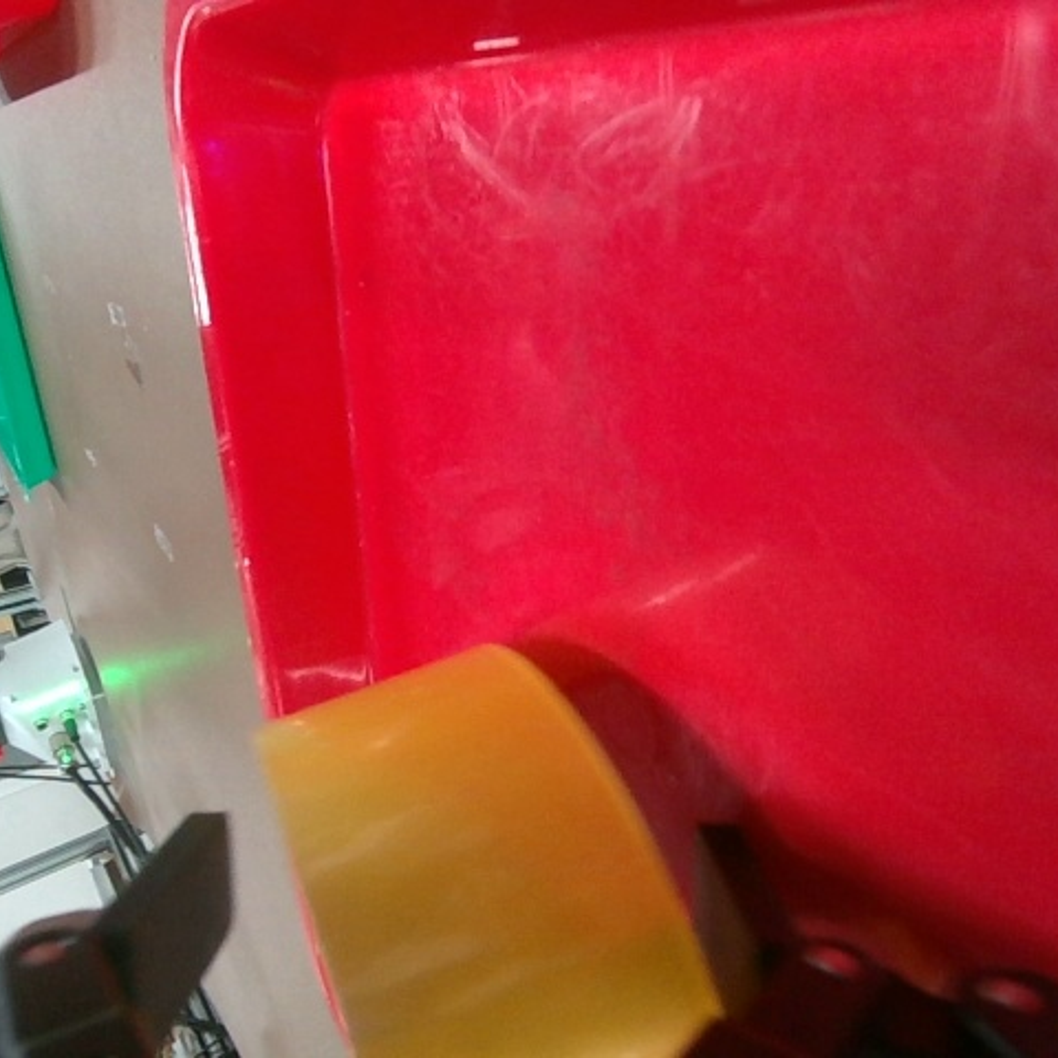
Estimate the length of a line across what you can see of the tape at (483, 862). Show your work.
True size ≈ 4.9 cm
Edge pixels: (318, 946), (647, 827)
Apparent size = sqrt((647 - 318)^2 + (946 - 827)^2) = 350 px
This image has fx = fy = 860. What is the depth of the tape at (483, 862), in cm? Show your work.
Depth = focal length * true size / apparent size = 860 * 4.9 / 350 = 12.0 cm
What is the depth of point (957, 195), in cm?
8.8
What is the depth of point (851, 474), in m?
0.108
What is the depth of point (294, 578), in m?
0.239
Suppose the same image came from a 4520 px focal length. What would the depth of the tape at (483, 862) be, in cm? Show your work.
Depth = focal length * true size / apparent size = 4520 * 4.9 / 350 = 63.3 cm
